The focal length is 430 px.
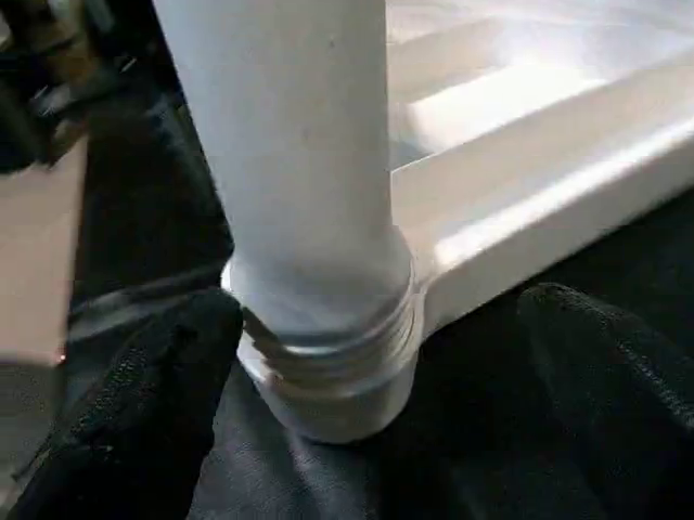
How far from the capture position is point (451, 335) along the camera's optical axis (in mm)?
166

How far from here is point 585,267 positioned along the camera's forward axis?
7.29 inches

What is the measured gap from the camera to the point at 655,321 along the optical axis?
164mm

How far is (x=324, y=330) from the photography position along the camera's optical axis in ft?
0.316

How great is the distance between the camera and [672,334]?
0.159 metres

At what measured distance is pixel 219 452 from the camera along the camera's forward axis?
140 millimetres

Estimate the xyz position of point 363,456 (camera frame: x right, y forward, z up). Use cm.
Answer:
(0.7, 13.6, -6.3)

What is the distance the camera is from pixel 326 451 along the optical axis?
13.8 cm

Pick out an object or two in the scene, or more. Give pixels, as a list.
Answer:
- leg [294,164]

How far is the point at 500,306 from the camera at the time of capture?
173 mm
